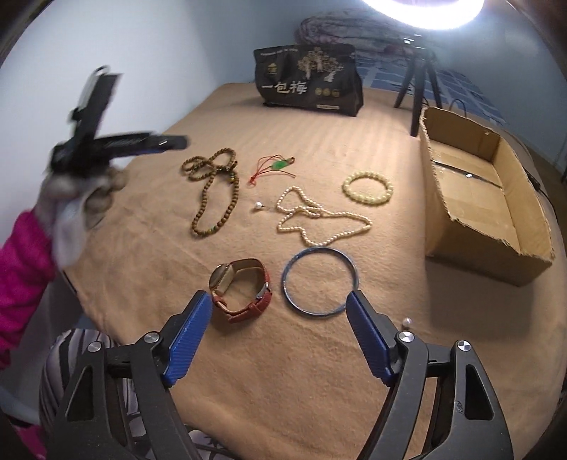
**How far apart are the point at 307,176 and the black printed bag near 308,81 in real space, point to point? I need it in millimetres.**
251 millimetres

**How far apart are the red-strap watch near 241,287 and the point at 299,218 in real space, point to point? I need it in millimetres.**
98 millimetres

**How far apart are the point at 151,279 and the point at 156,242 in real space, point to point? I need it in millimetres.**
57 millimetres

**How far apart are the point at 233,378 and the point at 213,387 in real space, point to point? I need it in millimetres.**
22 millimetres

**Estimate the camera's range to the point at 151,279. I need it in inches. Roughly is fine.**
9 inches

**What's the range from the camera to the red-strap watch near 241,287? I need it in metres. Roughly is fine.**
0.21 metres

